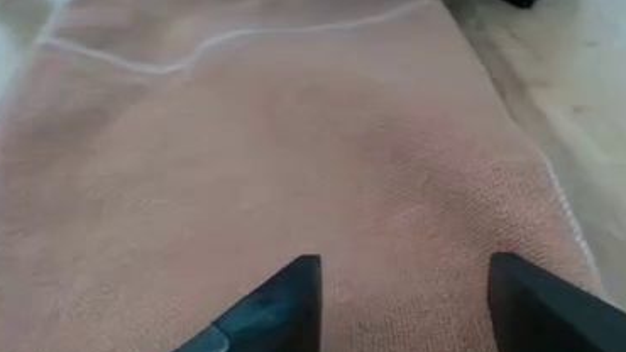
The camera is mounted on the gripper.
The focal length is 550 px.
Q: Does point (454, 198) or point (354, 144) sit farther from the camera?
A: point (354, 144)
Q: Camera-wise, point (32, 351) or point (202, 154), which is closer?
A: point (32, 351)
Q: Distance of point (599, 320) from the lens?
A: ~7.3 centimetres
